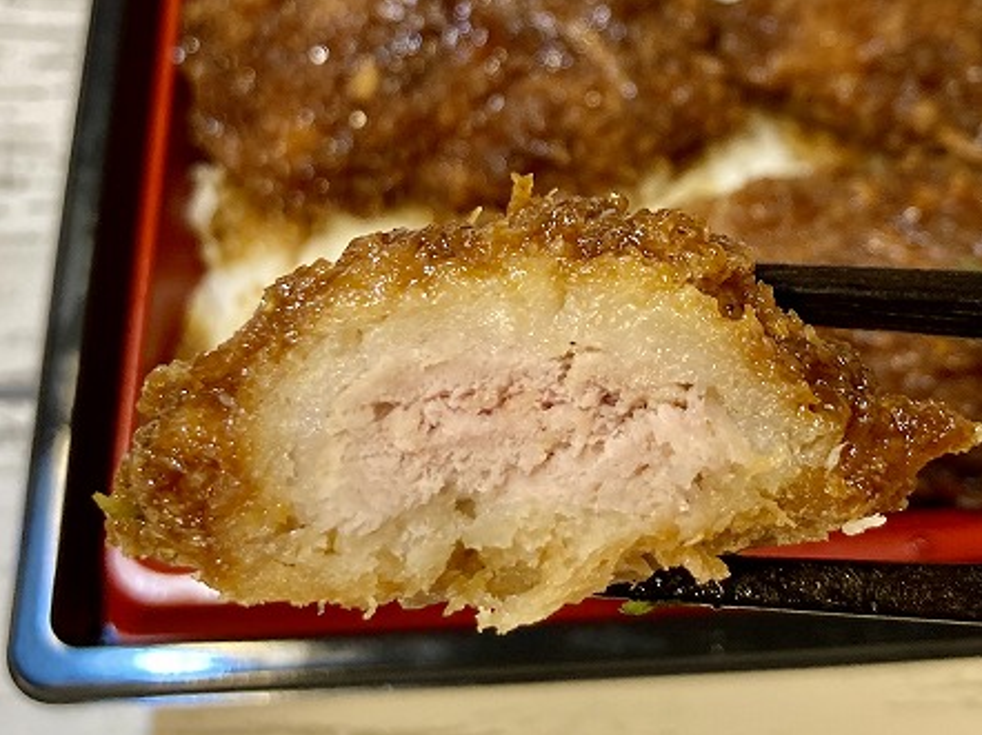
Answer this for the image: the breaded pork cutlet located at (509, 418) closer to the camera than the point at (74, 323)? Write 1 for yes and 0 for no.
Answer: 1
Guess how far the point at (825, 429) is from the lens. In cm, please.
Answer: 15.7 cm.
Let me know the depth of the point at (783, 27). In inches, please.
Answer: Around 9.3 in.
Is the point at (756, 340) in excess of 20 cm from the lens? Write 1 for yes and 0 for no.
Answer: 0
